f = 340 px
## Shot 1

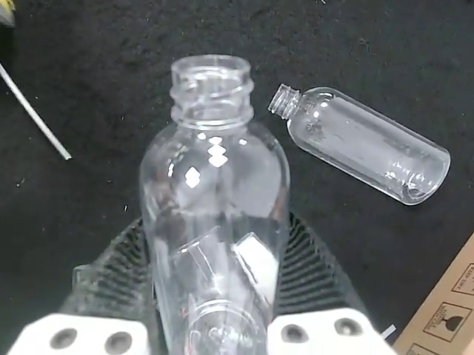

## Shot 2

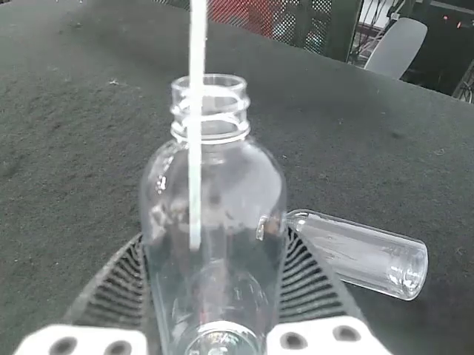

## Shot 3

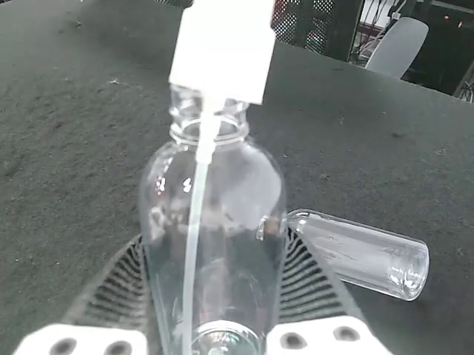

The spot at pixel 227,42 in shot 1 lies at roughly ten inches from the camera.
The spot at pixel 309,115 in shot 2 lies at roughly fourteen inches from the camera.
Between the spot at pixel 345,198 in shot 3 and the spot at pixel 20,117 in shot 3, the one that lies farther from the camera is the spot at pixel 20,117 in shot 3.
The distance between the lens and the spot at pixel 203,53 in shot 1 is ten inches.
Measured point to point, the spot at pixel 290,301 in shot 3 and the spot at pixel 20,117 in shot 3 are fifteen inches apart.
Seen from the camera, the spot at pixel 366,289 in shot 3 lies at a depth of nine inches.
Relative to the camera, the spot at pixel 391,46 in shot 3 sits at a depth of twenty-seven inches.
